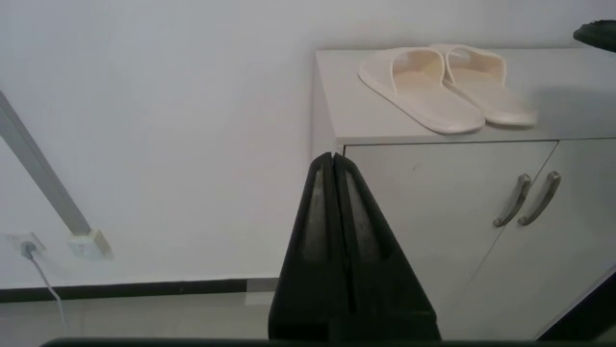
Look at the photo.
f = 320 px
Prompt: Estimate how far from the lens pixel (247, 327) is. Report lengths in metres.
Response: 1.023 metres

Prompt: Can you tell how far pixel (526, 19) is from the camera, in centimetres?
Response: 63.3 centimetres

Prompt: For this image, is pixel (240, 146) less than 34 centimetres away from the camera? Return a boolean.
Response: False

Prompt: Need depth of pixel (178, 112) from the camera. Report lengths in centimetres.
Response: 67.2 centimetres

